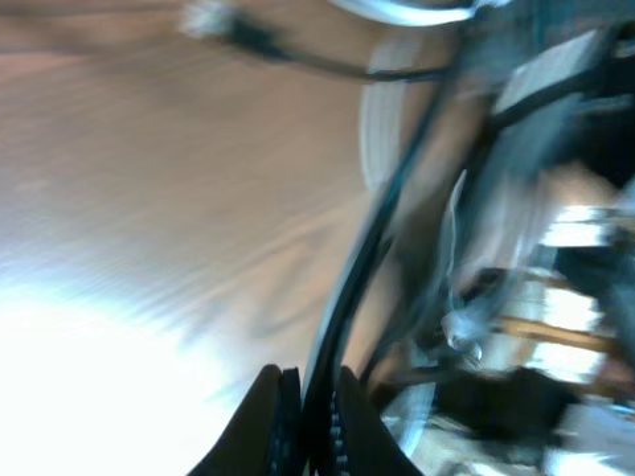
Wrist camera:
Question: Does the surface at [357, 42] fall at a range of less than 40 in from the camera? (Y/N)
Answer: Y.

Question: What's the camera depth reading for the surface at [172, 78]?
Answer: About 10.8 in.

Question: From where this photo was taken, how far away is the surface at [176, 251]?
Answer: About 11.5 in.

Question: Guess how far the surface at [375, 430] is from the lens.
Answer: About 2.6 in.

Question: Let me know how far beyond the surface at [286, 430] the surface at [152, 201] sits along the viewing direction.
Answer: About 7.8 in.

